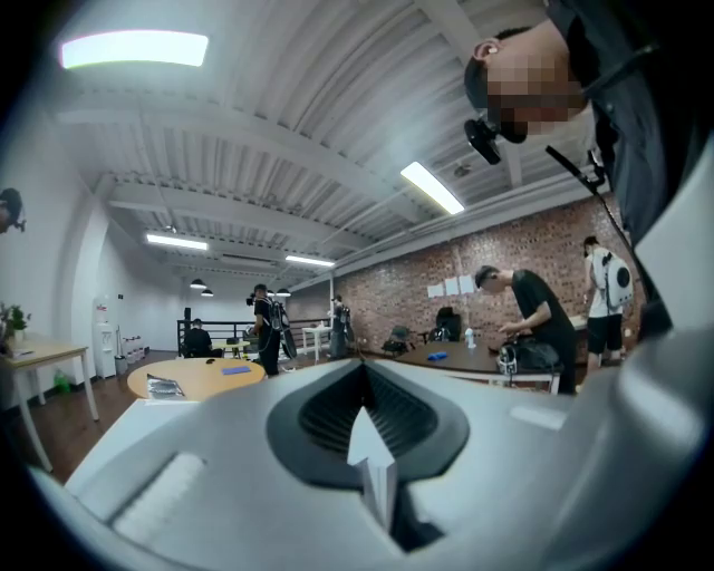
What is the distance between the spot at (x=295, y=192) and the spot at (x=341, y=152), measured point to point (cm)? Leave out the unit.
92.9
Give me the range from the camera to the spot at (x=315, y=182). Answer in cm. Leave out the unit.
199.5
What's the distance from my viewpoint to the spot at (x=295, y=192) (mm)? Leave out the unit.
2146
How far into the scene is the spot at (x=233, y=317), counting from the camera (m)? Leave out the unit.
3.835
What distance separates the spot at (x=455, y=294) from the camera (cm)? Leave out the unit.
246.2
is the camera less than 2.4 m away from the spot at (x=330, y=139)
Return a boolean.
True
